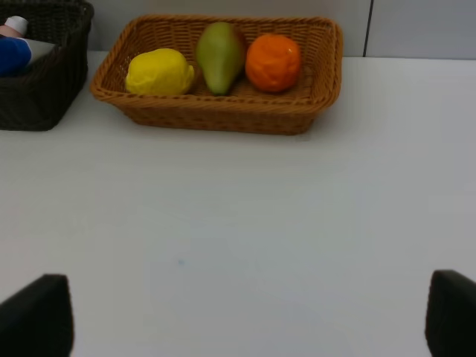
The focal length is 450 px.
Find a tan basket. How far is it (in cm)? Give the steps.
Position in the image: (223, 111)
Edge pixels: (95, 72), (341, 76)
Apparent size = √((341 − 95)² + (76 − 72)²) = 246 px
Physical size ≈ 30.0 cm
Distance = focal length × physical size / apparent size = 450 × 30.0 / 246 = 54.9 cm
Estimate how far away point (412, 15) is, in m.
0.596
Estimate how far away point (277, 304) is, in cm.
40.7
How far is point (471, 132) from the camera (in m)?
0.540
